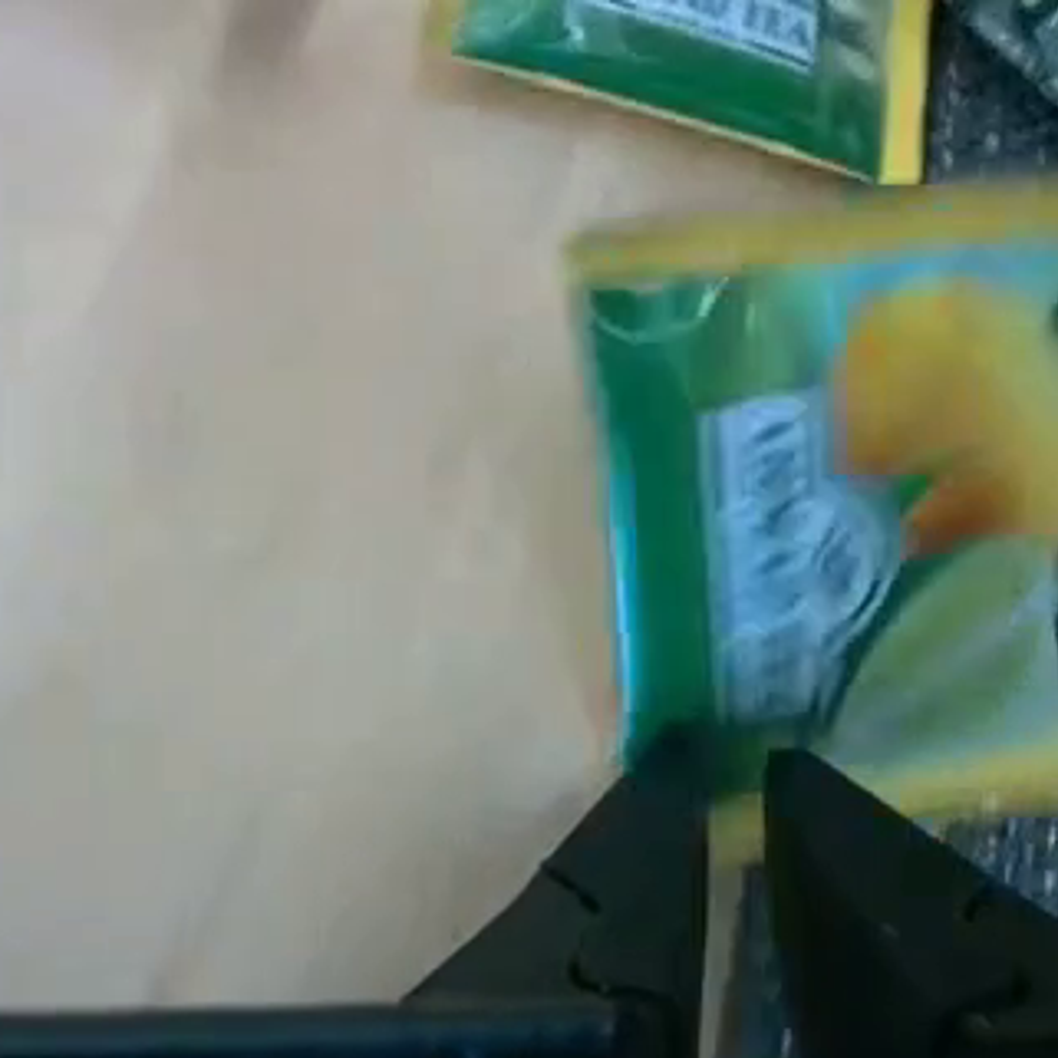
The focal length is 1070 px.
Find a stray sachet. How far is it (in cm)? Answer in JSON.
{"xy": [970, 456], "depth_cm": 10.0}
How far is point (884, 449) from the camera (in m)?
0.098
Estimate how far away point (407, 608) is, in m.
0.113
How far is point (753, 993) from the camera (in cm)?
11.0
